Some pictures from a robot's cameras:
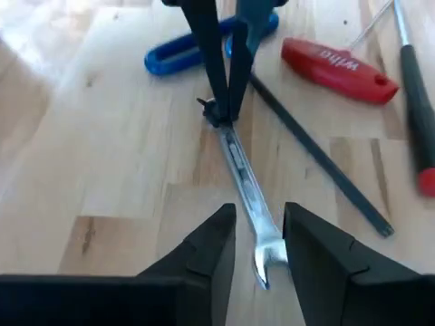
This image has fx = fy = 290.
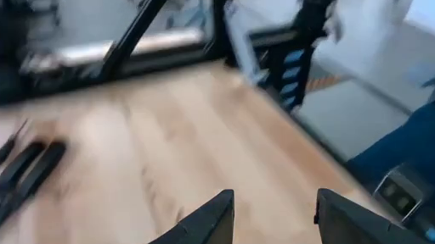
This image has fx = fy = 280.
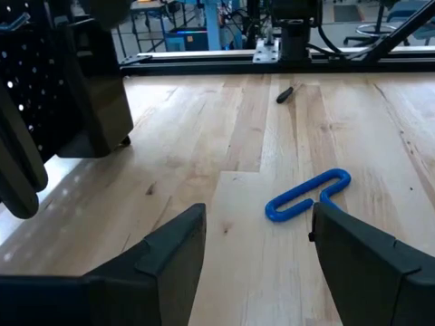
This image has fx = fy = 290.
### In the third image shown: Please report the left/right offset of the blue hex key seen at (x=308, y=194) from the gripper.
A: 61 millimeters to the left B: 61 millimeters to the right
B

